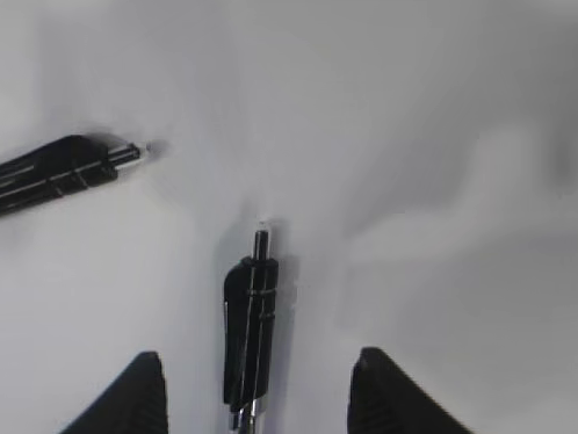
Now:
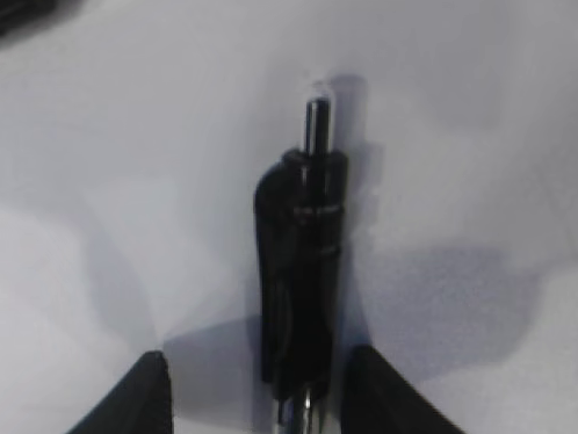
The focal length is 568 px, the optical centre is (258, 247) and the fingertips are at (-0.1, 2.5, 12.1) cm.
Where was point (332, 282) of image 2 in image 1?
[268, 334]
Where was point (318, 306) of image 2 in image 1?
[259, 348]
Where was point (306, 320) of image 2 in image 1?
[252, 357]
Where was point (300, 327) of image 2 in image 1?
[248, 361]
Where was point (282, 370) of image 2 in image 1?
[236, 394]
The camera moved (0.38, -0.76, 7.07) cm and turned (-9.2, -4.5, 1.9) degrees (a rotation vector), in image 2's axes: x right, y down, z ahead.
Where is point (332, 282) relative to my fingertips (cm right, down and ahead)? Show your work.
Match in image 1: (268, 334)
Lens distortion: small
Corrected for the turn = (268, 334) rotated by (9.2, 4.5, -1.9) degrees = (314, 241)
Shift in y = 241 - 282 = -41 px
Pixels from centre = 241 - 247 = -6 px
Depth = (focal length * move down - pixels from centre * move ahead) / shift = (568 * (-0.76) - (-6) * 7.07) / (-41) = (-431.68 - (-42.42)) / (-41) = -389.26 / (-41) = 9.5 cm
Right of the camera = (x - centre x) * depth / focal length = (332 - 258) * 9.5 / 568 = 1.2 cm
Down from the camera = (y - centre y) * depth / focal length = (282 - 247) * 9.5 / 568 = 0.6 cm
From the fingertips = (right, down, depth) - fingertips = (1.2, 0.6, 9.5) - (-0.1, 2.5, 12.1) = (1.3, -1.9, -2.6) cm
Between the fingers? no
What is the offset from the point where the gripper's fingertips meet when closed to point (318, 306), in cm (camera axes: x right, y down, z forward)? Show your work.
Match in image 1: (259, 348)
Lens distortion: small
Corrected for the turn = (259, 348) rotated by (9.2, 4.5, -1.9) degrees = (305, 255)
Shift in y = 255 - 306 = -51 px
Pixels from centre = 255 - 247 = 8 px
Depth = (focal length * move down - pixels from centre * move ahead) / shift = (568 * (-0.76) - 8 * 7.07) / (-51) = (-431.68 - 56.56) / (-51) = -488.24 / (-51) = 9.6 cm
Right of the camera = (x - centre x) * depth / focal length = (318 - 258) * 9.6 / 568 = 1.0 cm
Down from the camera = (y - centre y) * depth / focal length = (306 - 247) * 9.6 / 568 = 1.0 cm
From the fingertips = (right, down, depth) - fingertips = (1.0, 1.0, 9.6) - (-0.1, 2.5, 12.1) = (1.1, -1.5, -2.5) cm
Between the fingers? no
